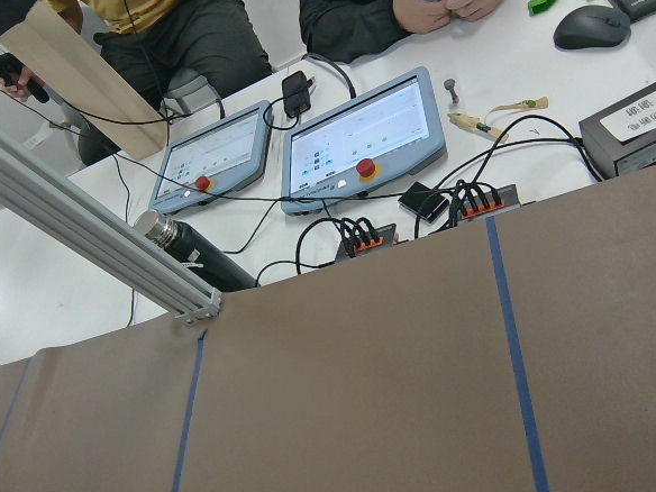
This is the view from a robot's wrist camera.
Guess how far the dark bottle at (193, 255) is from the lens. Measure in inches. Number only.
28.4
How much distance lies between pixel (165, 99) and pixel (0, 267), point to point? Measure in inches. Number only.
26.7
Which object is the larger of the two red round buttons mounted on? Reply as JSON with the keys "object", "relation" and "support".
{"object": "larger red round button", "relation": "on", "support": "larger blue-grey touchscreen device"}
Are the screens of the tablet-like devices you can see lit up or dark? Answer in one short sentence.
Both screens are lit up.
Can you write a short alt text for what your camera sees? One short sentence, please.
Two touchscreen control devices, a dark flask and tangled black cables on a white table beside a brown surface marked with blue tape.
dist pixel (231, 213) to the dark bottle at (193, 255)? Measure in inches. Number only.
11.8
